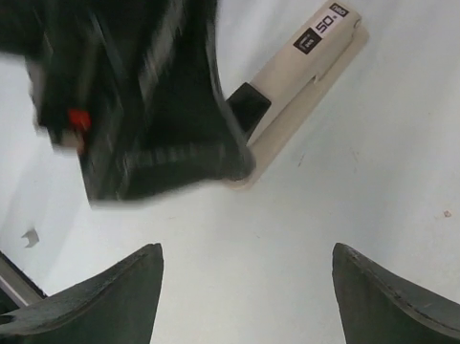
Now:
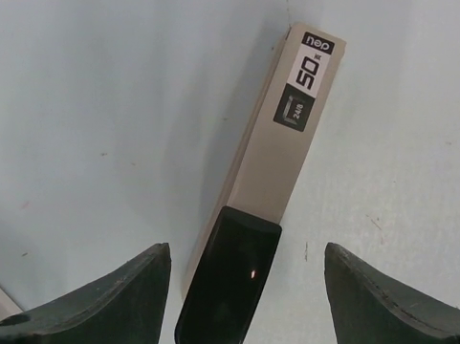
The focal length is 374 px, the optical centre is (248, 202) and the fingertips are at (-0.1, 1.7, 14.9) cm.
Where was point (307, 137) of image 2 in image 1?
[309, 59]
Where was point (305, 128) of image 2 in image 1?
[309, 53]
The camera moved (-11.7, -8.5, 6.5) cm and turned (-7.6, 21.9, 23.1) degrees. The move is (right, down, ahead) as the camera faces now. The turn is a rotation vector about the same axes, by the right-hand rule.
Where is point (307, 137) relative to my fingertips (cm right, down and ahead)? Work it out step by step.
Same point in image 1: (309, 59)
Lens distortion: small
Corrected for the turn = (309, 59) rotated by (7.6, -21.9, -23.1) degrees = (87, 8)
Shift in x = 87 − 307 = -220 px
Pixels from centre = 87 − 248 = -161 px
Depth = (focal length × move right − pixels from centre × move ahead) ÷ shift = (374 × (-11.7) − (-161) × 6.5) ÷ (-220) = (-4375.8 − (-1046.5)) ÷ (-220) = -3329.3 ÷ (-220) = 15.1 cm
Right of the camera = (x − centre x) × depth ÷ focal length = (307 − 248) × 15.1 ÷ 374 = 2.4 cm
Down from the camera = (y − centre y) × depth ÷ focal length = (137 − 202) × 15.1 ÷ 374 = -2.6 cm
From the fingertips = (right, down, depth) − fingertips = (2.4, -2.6, 15.1) − (-0.1, 1.7, 14.9) = (2.5, -4.3, 0.2) cm
Between the fingers? no
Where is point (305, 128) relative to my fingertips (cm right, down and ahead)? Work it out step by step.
Same point in image 1: (309, 53)
Lens distortion: small
Corrected for the turn = (309, 53) rotated by (7.6, -21.9, -23.1) degrees = (84, 1)
Shift in x = 84 − 305 = -221 px
Pixels from centre = 84 − 248 = -164 px
Depth = (focal length × move right − pixels from centre × move ahead) ÷ shift = (374 × (-11.7) − (-164) × 6.5) ÷ (-221) = (-4375.8 − (-1066)) ÷ (-221) = -3309.8 ÷ (-221) = 15.0 cm
Right of the camera = (x − centre x) × depth ÷ focal length = (305 − 248) × 15.0 ÷ 374 = 2.3 cm
Down from the camera = (y − centre y) × depth ÷ focal length = (128 − 202) × 15.0 ÷ 374 = -3.0 cm
From the fingertips = (right, down, depth) − fingertips = (2.3, -3.0, 15.0) − (-0.1, 1.7, 14.9) = (2.4, -4.7, 0.1) cm
Between the fingers? no
